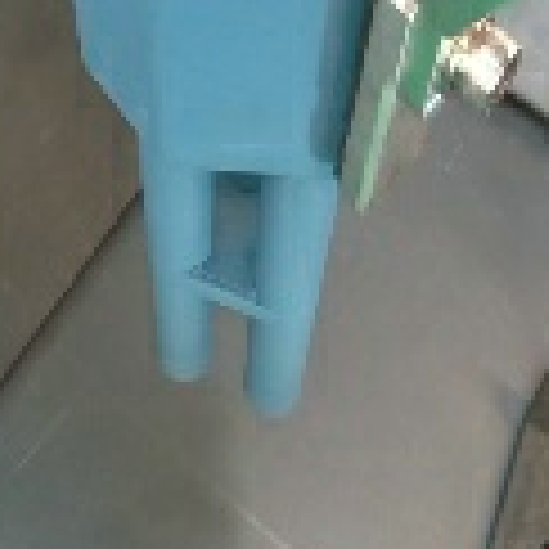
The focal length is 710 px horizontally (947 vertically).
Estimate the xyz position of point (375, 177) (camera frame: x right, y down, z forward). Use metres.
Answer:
(0.020, -0.015, 0.145)

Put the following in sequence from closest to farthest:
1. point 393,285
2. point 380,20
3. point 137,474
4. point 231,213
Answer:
point 380,20, point 231,213, point 137,474, point 393,285

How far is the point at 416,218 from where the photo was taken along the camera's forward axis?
393 mm

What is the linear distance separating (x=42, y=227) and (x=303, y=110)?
7.91 inches

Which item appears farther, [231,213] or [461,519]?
[461,519]

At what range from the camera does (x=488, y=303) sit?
0.378 metres

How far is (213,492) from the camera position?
31.4 centimetres

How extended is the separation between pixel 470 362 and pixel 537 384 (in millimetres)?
34

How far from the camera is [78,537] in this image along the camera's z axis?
296 millimetres

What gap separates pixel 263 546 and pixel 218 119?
0.192 meters

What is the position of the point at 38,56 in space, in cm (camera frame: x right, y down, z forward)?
(-10.9, -7.5, 31.2)

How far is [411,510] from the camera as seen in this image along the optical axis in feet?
1.076

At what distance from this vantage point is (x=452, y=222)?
39.5 cm

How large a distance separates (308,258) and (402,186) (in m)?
0.220

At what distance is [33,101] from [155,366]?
0.108m

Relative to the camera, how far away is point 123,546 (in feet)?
0.979

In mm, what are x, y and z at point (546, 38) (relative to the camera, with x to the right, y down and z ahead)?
(160, -105, 423)

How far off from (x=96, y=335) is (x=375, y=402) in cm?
13.4

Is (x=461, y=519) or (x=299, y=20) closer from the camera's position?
(x=299, y=20)

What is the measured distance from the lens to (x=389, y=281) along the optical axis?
0.373 m

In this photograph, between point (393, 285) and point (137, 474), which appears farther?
point (393, 285)

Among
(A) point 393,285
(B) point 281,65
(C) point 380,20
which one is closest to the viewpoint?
(C) point 380,20

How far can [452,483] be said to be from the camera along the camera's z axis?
336 mm
